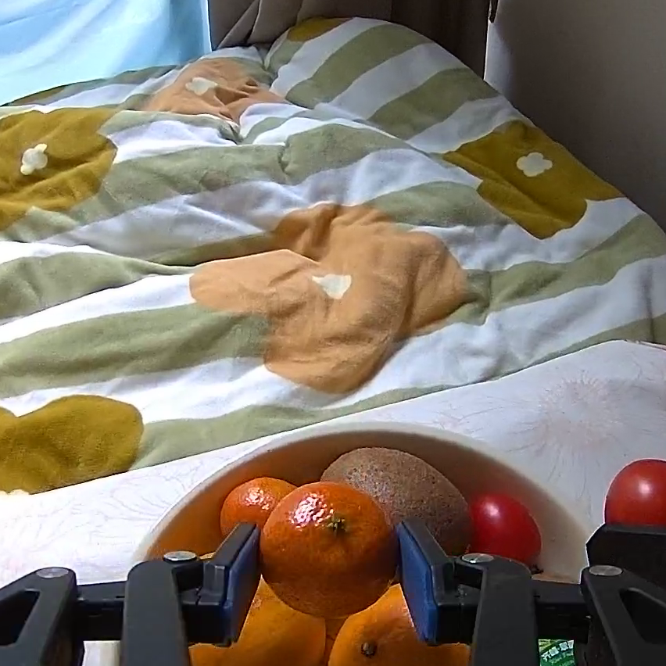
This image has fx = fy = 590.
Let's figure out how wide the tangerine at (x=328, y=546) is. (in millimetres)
34 millimetres
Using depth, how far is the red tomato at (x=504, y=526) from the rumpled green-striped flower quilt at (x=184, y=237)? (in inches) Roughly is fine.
21 inches
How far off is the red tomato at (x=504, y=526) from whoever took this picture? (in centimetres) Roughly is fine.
22 centimetres
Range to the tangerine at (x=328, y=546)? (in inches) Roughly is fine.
5 inches
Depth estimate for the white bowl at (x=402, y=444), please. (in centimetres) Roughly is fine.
24 centimetres
